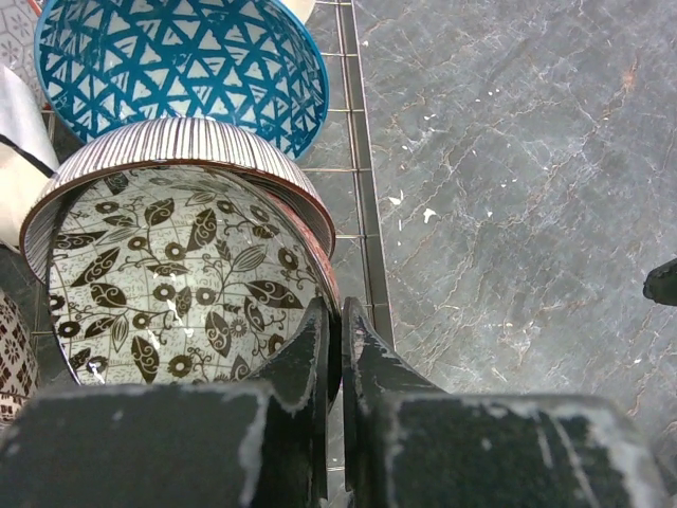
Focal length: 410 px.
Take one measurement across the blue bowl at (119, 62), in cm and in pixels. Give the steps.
Physical size: about 11.2 cm
Edge pixels: (39, 79), (327, 79)
Size in the image = 327 - 39 = 288 px
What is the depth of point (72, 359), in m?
0.16
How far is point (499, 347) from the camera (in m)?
0.27
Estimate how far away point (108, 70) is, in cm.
18.7
